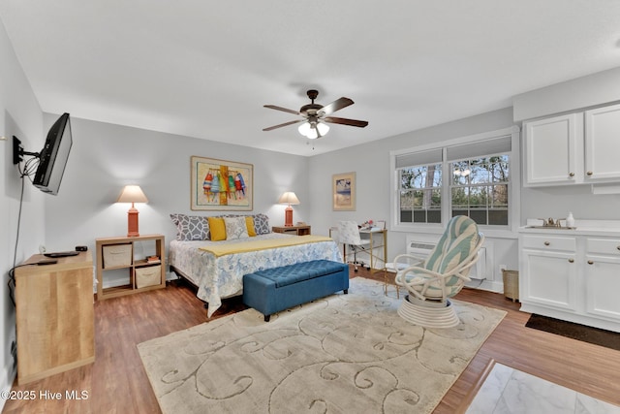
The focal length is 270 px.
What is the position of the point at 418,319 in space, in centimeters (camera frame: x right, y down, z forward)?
(109, 114, 270)

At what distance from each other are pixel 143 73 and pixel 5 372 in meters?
2.55

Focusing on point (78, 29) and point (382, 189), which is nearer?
point (78, 29)

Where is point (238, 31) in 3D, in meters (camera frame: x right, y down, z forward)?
(-0.54, -1.33, 2.02)

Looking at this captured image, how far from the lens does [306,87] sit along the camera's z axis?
114 inches

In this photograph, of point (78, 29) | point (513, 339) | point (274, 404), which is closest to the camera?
point (274, 404)

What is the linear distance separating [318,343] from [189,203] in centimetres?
353

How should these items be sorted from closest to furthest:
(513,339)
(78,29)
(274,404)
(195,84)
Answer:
(274,404), (78,29), (513,339), (195,84)

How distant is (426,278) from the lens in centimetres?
284

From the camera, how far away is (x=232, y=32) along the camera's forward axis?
2.03 m

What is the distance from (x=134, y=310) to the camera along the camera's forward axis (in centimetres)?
314

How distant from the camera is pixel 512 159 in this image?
3.52 m

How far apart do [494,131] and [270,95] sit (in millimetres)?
3054

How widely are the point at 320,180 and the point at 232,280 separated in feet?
12.5

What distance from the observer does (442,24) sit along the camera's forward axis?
6.42 ft

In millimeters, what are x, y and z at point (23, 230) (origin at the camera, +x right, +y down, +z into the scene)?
(-2579, 209, 2398)

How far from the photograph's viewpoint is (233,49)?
2.23 meters

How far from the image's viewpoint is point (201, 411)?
1562 millimetres

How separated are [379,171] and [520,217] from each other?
2.32 metres

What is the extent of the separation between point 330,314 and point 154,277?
2.74 m

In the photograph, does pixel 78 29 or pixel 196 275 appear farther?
pixel 196 275

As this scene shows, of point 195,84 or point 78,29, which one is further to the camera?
point 195,84

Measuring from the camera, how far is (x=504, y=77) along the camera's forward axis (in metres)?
2.73
